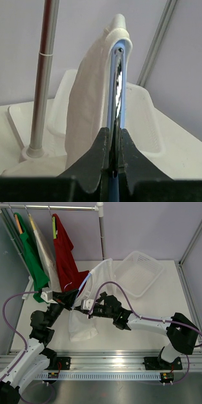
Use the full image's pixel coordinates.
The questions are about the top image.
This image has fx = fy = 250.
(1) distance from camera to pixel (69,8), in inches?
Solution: 26.9 in.
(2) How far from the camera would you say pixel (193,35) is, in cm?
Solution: 88.5 cm.
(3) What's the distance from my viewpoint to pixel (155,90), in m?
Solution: 1.040 m.
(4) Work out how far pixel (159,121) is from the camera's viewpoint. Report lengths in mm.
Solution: 877 mm.
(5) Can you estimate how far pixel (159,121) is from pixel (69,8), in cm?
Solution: 47.4 cm.
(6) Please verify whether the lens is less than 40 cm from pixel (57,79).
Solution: No.
